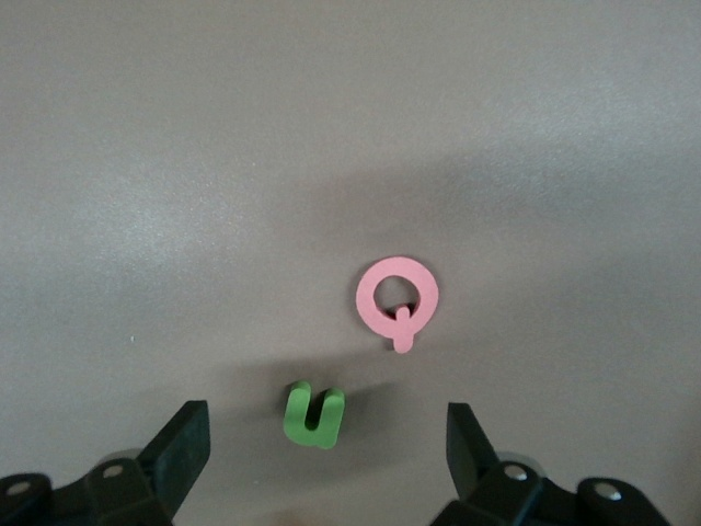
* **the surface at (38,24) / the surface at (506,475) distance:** 222 mm
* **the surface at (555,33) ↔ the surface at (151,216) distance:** 176 mm
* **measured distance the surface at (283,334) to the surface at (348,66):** 111 mm
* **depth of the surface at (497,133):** 169 mm
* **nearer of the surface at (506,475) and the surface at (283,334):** the surface at (506,475)
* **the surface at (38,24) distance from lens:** 162 mm
